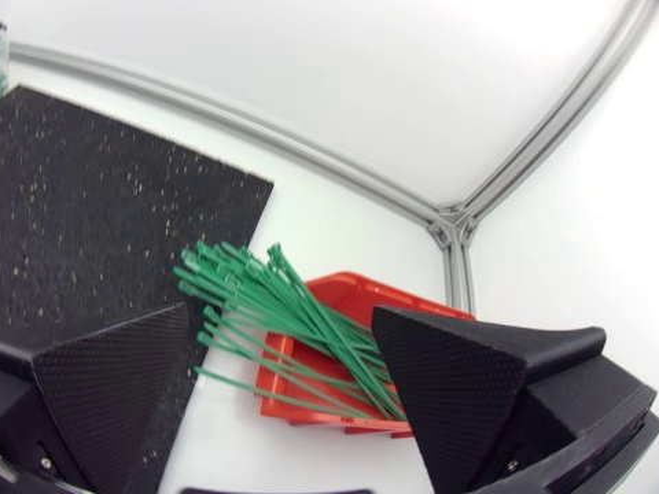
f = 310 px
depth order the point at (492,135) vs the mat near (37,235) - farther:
The point at (492,135).
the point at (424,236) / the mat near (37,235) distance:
64.2cm.
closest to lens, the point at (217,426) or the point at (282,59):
The point at (217,426).
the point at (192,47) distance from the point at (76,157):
27.4cm.
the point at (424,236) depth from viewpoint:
60.0cm.
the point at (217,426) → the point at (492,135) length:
59.3cm.
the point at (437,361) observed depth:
7.1cm.
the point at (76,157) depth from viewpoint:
33.2cm.
